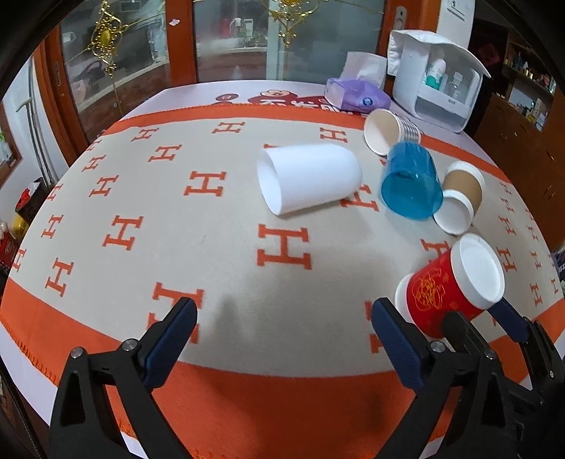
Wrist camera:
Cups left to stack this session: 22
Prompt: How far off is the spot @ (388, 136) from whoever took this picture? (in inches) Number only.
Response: 11.0

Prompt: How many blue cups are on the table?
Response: One

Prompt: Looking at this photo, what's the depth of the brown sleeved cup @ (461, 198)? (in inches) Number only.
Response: 7.0

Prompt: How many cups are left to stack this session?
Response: 22 cups

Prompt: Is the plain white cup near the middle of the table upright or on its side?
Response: It is lying on its side.

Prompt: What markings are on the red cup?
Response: It has gold-coloured decorative designs on it.

